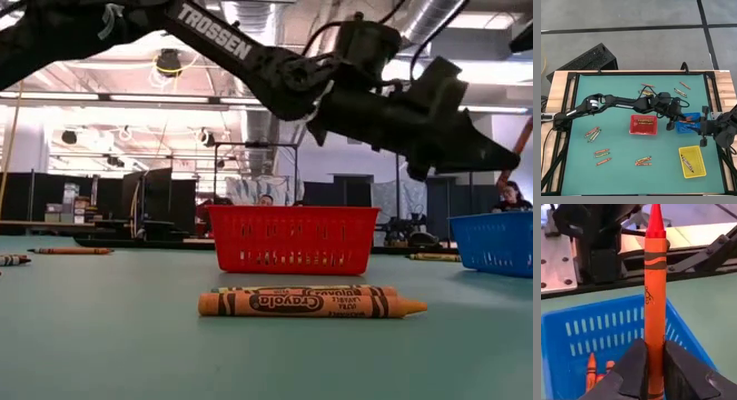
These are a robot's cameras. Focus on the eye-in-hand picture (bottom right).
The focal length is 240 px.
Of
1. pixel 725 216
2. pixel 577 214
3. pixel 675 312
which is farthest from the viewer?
pixel 725 216

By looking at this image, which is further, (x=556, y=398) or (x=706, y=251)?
(x=706, y=251)

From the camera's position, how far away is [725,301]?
314mm

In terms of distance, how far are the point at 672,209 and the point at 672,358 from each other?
280.7 cm

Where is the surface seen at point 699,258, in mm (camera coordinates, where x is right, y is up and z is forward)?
(83, 59, 334)

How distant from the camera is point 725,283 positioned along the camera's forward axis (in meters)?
0.342

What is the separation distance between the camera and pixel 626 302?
21.5cm

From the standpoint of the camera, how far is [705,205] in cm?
282.9

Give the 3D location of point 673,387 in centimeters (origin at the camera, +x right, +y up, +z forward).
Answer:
(1.2, -2.9, 8.2)

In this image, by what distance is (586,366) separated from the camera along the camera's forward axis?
0.220 metres

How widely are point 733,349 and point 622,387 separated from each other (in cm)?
22.2

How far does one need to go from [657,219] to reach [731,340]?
217 millimetres

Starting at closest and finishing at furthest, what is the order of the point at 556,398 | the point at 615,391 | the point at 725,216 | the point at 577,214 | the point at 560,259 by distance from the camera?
the point at 615,391 → the point at 556,398 → the point at 577,214 → the point at 560,259 → the point at 725,216

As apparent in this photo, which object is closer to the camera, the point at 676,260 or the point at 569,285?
the point at 569,285

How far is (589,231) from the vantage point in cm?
25.4

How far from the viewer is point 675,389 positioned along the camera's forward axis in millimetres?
80

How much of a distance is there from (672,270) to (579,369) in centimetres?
18.3

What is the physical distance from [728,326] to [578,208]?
0.210m

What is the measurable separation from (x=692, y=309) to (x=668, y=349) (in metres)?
0.215

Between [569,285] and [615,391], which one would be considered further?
[569,285]

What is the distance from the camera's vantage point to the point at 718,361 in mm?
243

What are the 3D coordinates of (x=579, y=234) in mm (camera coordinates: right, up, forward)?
(-65, 73, 261)

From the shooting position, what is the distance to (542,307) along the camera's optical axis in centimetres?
27.9
